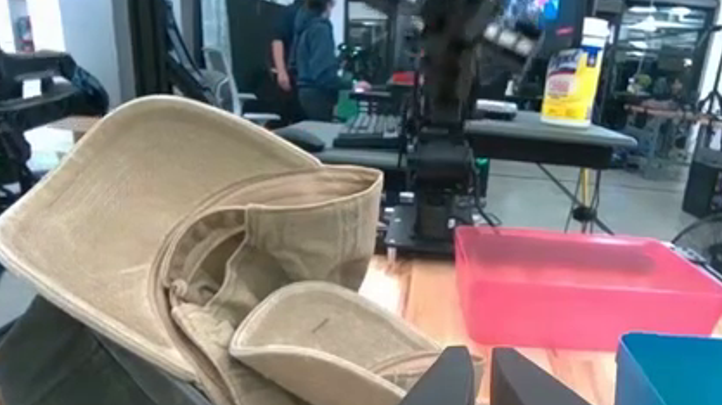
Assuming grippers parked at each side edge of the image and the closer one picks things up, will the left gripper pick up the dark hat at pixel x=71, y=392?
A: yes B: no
A: yes
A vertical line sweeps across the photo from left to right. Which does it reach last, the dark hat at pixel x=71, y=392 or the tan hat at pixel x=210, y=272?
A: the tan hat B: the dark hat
A: the tan hat
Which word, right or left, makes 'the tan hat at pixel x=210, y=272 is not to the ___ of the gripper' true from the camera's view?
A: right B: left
A: right
